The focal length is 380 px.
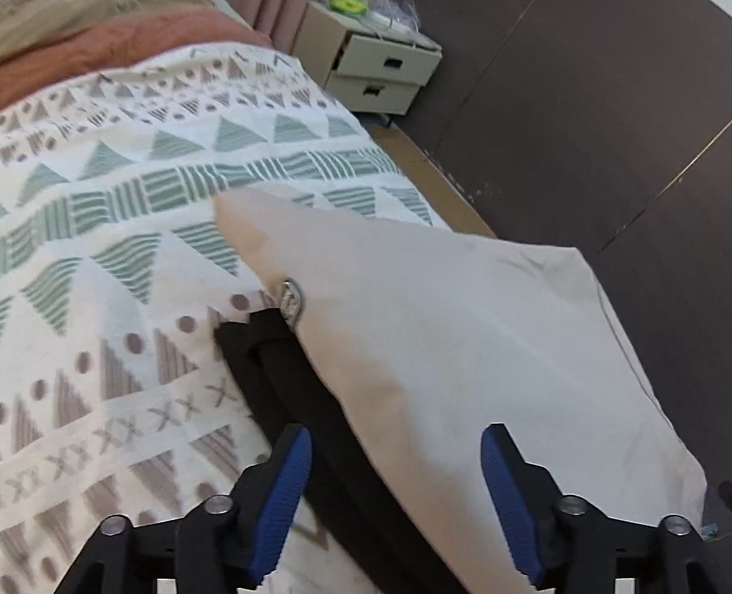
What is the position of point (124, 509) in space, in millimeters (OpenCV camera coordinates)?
(-156, 127, 173)

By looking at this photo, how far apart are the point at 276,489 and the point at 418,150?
154.0 centimetres

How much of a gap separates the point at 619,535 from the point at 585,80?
1249mm

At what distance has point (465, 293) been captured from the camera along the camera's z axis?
222mm

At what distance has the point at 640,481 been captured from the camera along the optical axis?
0.207 meters

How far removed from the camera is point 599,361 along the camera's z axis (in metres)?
0.266

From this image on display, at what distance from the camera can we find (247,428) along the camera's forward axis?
0.237 meters

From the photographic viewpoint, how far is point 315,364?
0.173 metres

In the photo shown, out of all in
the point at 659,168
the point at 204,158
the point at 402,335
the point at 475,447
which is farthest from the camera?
the point at 659,168

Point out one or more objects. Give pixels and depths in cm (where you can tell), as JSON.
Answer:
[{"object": "metal button", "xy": [290, 299], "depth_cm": 17.5}, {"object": "patterned bedspread", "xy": [53, 274]}, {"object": "large beige garment", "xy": [451, 336], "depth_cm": 18.7}, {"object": "black band", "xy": [328, 440]}]

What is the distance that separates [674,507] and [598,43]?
120.4cm

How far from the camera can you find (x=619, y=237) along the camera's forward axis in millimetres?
945

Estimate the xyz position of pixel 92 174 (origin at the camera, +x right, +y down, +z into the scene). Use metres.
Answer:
(-0.294, -0.139, 0.313)

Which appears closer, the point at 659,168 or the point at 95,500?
the point at 95,500

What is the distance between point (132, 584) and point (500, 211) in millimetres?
1380

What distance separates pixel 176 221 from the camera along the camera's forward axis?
1.047 feet

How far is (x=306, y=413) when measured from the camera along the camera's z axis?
0.194 metres

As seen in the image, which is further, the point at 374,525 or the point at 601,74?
the point at 601,74
